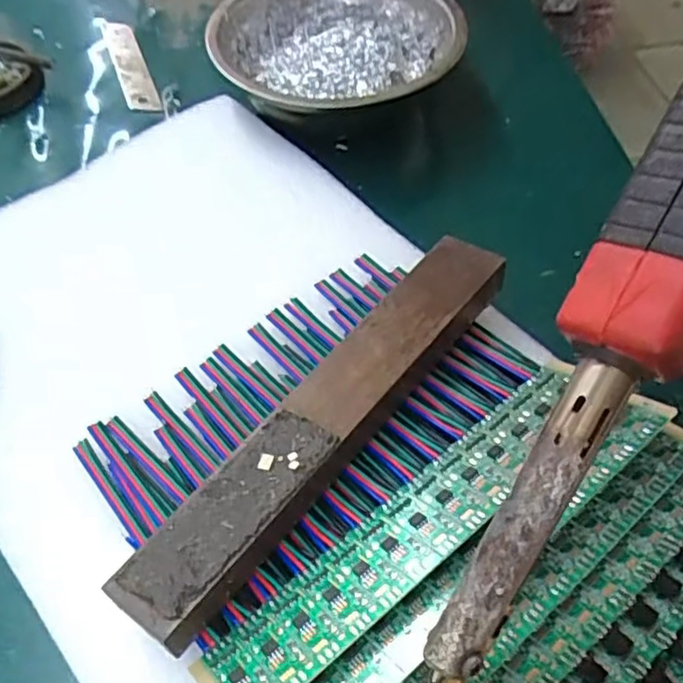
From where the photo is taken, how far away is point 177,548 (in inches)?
7.63

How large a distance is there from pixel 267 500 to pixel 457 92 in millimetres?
277

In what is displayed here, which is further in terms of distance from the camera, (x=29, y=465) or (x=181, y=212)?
(x=181, y=212)

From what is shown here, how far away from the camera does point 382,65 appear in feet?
1.244

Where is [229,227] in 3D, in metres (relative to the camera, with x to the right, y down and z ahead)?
(-0.051, -0.049, 0.308)

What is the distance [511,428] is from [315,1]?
0.292 metres

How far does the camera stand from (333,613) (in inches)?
7.37

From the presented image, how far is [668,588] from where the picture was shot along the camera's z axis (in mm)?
198

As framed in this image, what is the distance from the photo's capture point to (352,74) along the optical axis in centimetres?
37.6

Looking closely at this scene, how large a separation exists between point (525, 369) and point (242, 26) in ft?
0.848

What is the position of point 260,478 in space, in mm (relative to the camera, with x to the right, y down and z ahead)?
(-26, 45, 209)

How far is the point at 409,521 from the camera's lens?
0.208 meters

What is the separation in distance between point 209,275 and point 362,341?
0.080m

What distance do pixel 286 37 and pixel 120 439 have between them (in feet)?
0.878

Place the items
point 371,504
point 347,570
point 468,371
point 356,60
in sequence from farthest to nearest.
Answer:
point 356,60
point 468,371
point 371,504
point 347,570

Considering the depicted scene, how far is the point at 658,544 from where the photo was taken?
206 millimetres

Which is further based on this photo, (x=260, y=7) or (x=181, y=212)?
(x=260, y=7)

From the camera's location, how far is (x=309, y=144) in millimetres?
363

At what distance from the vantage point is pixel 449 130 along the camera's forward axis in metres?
0.390

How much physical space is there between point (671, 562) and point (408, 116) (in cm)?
26.7

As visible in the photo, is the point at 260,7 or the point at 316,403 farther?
the point at 260,7

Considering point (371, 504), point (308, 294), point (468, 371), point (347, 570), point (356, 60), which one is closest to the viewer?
point (347, 570)

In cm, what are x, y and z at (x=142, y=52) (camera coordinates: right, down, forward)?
(-12.3, -17.2, 43.5)
